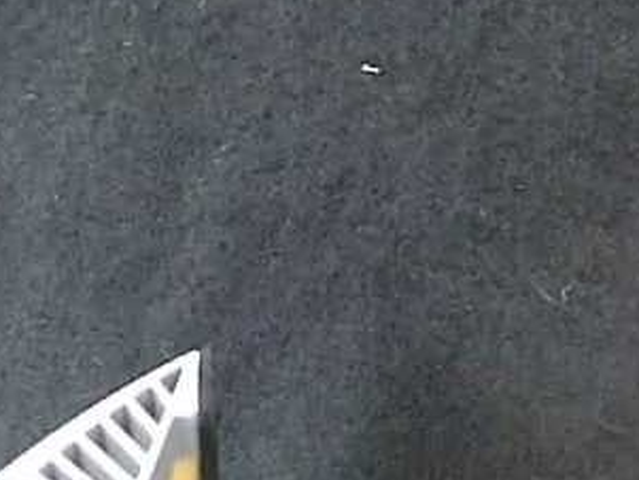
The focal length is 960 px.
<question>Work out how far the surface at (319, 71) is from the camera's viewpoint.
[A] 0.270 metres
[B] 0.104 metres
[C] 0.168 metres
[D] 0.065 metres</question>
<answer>[C] 0.168 metres</answer>
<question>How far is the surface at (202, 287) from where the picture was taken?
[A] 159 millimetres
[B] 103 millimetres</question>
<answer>[A] 159 millimetres</answer>
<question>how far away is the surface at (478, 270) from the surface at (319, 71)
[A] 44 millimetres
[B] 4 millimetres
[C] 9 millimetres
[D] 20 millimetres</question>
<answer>[A] 44 millimetres</answer>
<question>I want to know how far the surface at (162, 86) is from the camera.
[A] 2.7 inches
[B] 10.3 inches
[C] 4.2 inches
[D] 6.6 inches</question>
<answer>[D] 6.6 inches</answer>
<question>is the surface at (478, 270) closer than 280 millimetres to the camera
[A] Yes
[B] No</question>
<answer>[A] Yes</answer>
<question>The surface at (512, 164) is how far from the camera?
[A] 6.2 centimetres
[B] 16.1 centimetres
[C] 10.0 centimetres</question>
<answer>[B] 16.1 centimetres</answer>
